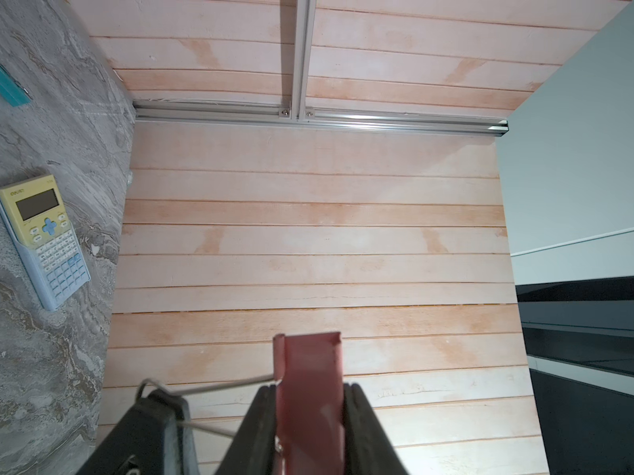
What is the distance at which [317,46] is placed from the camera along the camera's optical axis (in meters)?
0.516

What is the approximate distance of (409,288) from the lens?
63.9cm

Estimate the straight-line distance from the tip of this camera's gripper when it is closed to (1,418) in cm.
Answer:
43.8

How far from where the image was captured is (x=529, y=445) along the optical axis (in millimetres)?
613

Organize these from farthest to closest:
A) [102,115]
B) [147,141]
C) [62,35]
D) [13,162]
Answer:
[147,141] > [102,115] > [62,35] > [13,162]

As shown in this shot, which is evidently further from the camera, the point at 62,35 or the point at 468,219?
the point at 468,219

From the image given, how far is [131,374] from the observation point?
0.507 meters

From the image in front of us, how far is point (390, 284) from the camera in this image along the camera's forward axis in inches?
24.95

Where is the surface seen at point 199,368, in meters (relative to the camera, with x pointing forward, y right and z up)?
(0.535, -0.243, -0.253)

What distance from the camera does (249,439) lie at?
2.53 inches

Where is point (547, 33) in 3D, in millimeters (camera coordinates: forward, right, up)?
(528, 436, 361)

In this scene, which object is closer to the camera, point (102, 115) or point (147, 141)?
point (102, 115)

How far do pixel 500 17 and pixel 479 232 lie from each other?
0.421 m

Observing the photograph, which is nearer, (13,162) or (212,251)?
(13,162)

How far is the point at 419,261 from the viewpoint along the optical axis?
2.154 feet

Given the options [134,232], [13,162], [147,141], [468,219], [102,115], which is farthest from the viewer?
[468,219]

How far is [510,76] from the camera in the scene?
24.16 inches

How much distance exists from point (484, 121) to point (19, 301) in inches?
39.21

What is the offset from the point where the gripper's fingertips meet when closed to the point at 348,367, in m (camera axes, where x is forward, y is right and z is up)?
(0.490, 0.072, -0.217)

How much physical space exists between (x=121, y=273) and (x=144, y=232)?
0.090 meters

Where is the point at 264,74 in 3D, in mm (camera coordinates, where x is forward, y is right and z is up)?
(568, -113, 322)

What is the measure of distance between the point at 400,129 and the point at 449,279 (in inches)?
15.00

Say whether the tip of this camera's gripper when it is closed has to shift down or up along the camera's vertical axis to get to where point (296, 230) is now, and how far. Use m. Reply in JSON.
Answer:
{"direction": "up", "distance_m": 0.065}

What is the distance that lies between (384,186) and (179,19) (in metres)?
0.516

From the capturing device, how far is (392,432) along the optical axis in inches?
22.31

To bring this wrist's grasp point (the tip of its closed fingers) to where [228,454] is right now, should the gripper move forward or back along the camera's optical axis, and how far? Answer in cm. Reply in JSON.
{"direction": "back", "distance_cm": 3.4}

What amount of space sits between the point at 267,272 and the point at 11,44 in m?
0.480
